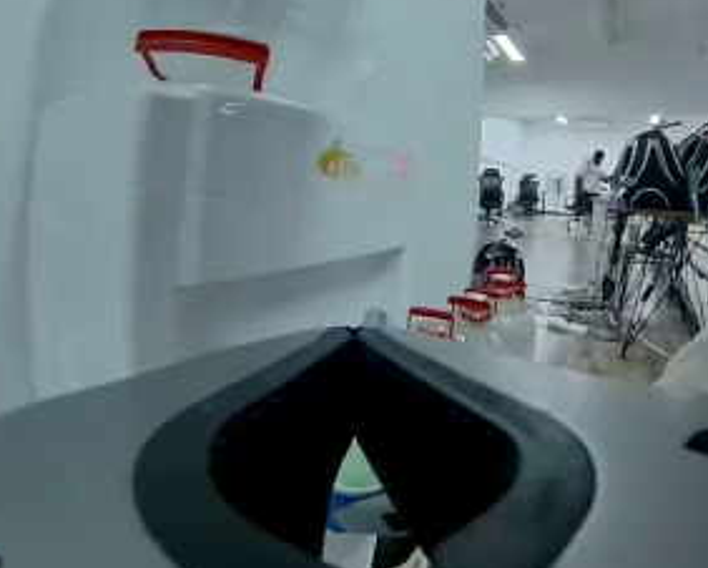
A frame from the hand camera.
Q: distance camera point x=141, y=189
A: Its depth is about 0.162 metres.
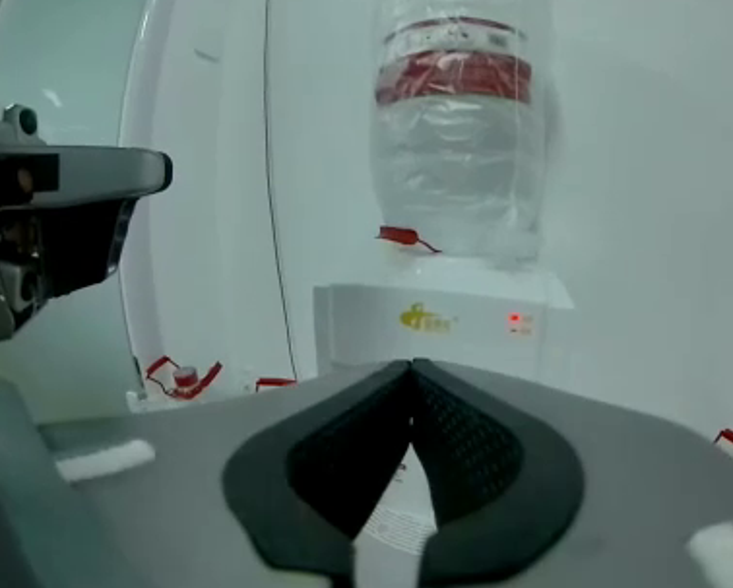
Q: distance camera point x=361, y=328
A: Its depth is about 0.352 metres.
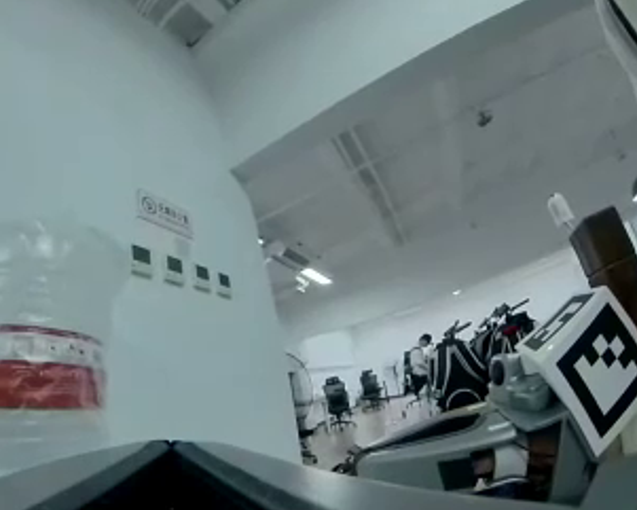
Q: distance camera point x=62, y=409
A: Its depth is about 0.261 metres.
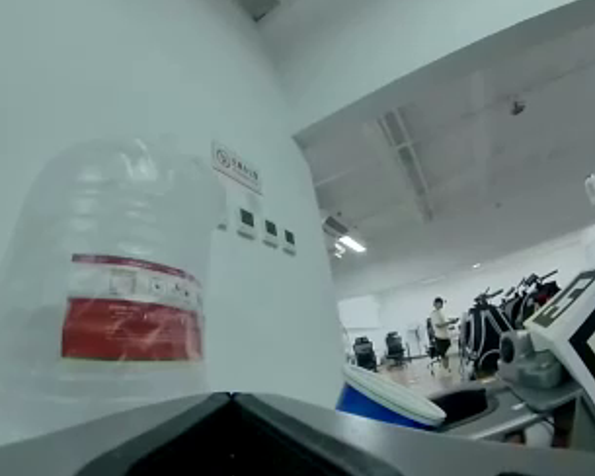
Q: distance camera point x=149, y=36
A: Its depth is about 0.794 metres.
